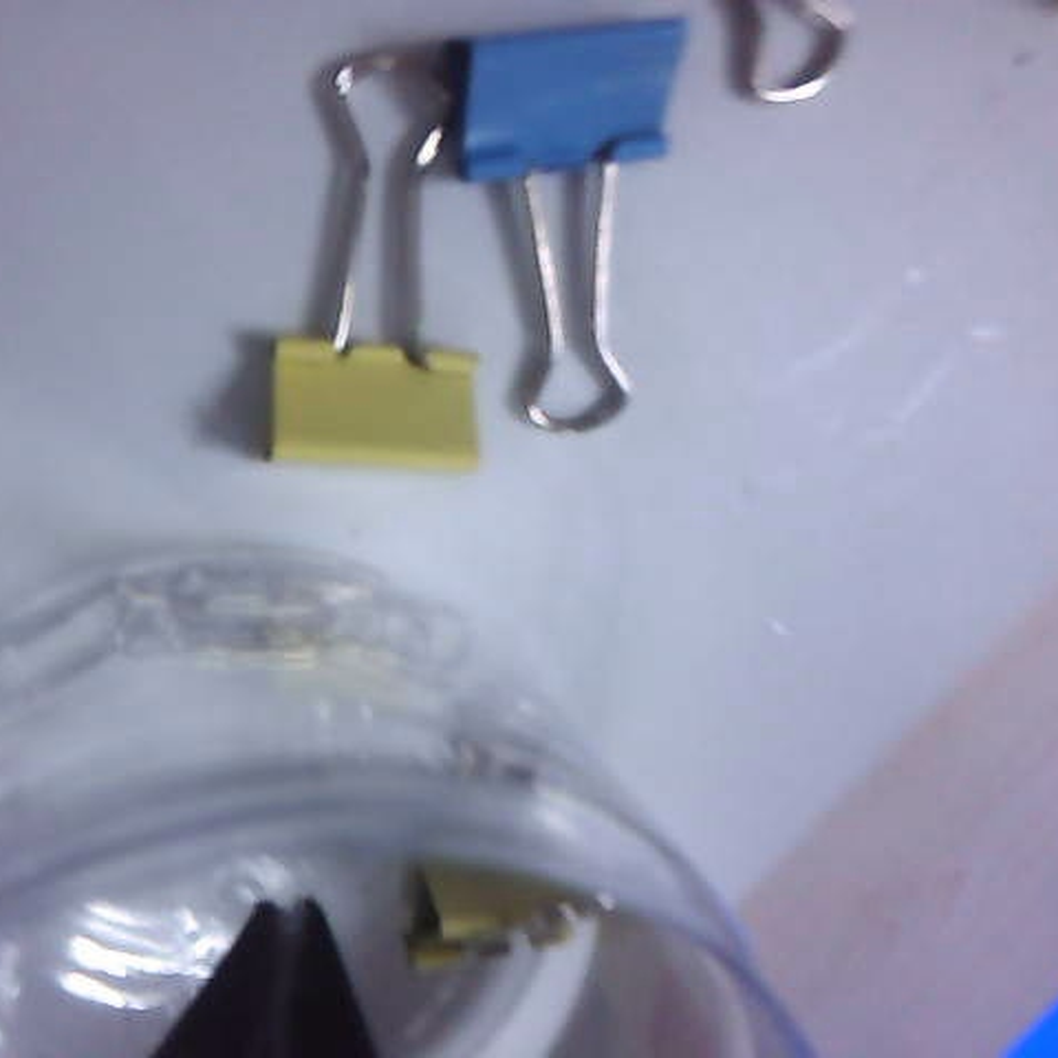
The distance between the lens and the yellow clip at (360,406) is 12.1 cm.
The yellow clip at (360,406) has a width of 1.5 cm.
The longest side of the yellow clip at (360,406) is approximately 2.5 cm.
